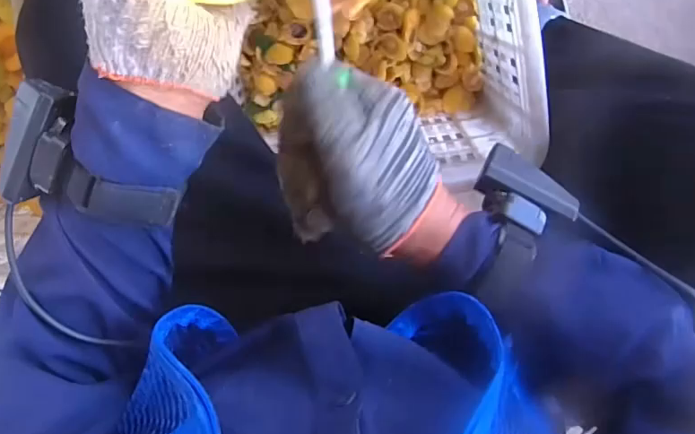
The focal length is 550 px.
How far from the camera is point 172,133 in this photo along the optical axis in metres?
0.265

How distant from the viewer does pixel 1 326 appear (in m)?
0.302

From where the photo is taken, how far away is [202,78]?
0.261 meters

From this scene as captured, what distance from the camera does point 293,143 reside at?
319 mm

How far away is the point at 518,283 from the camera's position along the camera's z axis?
32.3cm

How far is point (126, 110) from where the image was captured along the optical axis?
0.246 meters

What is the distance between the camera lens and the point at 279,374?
325 millimetres

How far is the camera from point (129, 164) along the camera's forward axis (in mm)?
263

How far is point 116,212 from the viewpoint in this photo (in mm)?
279
